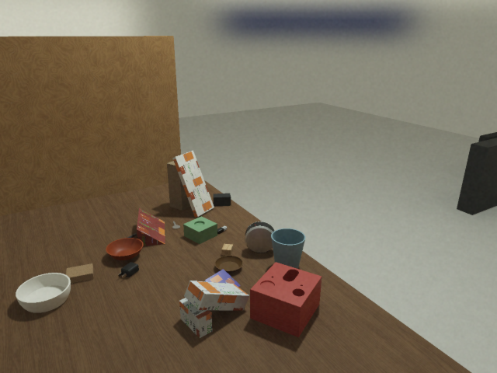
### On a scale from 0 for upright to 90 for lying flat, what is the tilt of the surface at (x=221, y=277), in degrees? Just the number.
70

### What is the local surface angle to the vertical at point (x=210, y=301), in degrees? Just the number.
0

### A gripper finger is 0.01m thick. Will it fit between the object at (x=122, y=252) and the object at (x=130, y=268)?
yes

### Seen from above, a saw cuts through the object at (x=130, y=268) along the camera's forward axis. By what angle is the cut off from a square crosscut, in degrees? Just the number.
63

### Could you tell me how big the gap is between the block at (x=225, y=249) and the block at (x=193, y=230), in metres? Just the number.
0.07

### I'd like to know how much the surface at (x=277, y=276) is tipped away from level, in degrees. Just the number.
0

